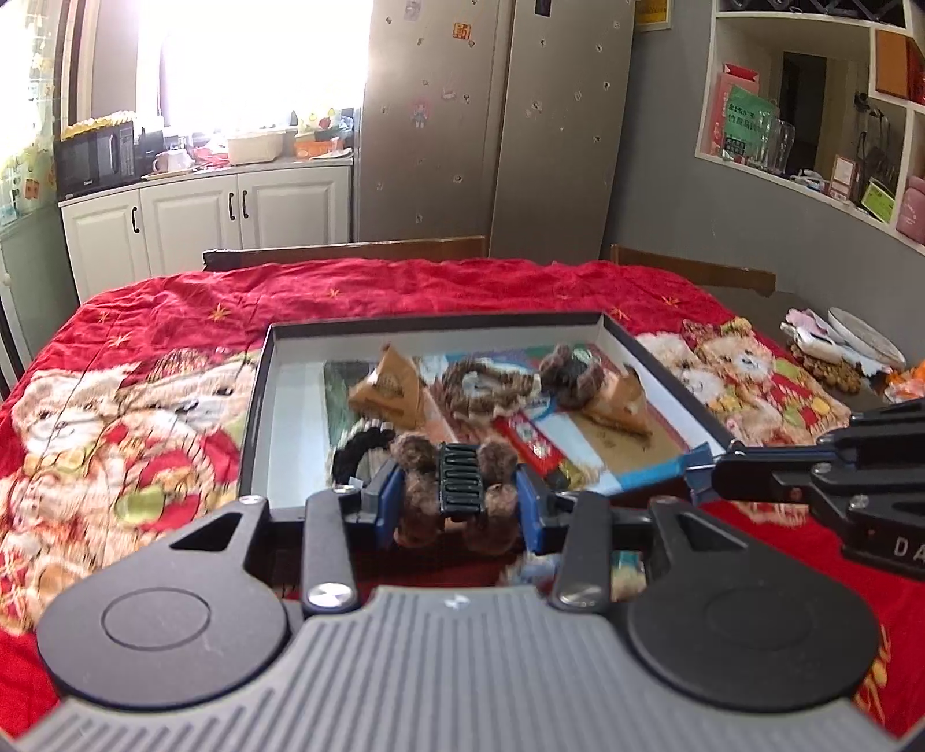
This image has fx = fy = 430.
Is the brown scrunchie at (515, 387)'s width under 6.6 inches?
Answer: Yep.
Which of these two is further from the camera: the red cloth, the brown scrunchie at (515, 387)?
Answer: The red cloth.
